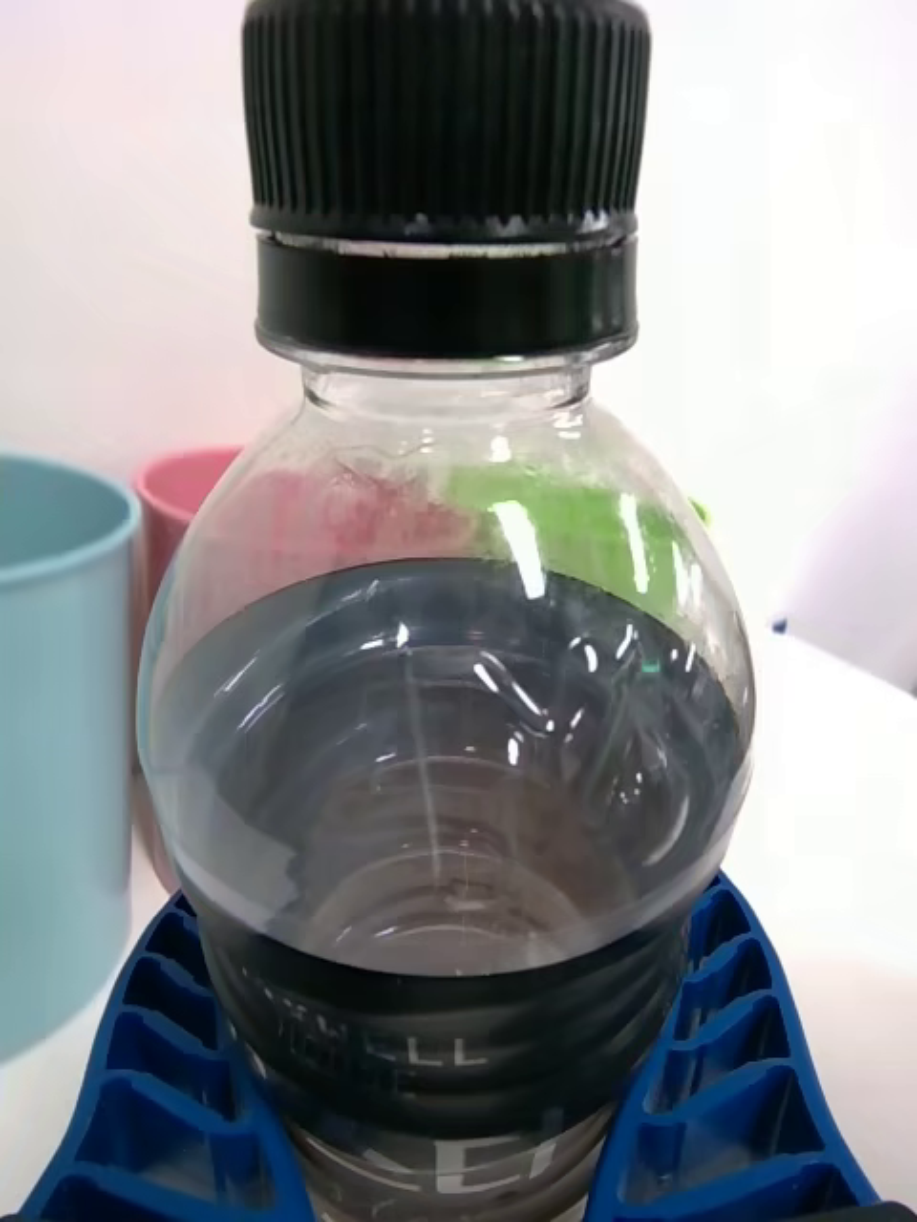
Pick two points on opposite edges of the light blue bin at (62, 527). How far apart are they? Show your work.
Actual size ≈ 24.5 cm
Edges: (69, 468), (69, 1014)
Size in the image = 1014 − 468 = 546 px
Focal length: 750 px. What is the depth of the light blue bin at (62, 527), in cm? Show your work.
Depth = focal length × actual size / size in the image = 750 × 24.5 / 546 = 33.7 cm
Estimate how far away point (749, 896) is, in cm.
47.8
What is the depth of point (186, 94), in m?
0.353
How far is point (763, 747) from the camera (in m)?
0.656
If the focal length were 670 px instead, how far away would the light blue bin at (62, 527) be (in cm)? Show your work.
Depth = focal length × actual size / size in the image = 670 × 24.5 / 546 = 30.1 cm
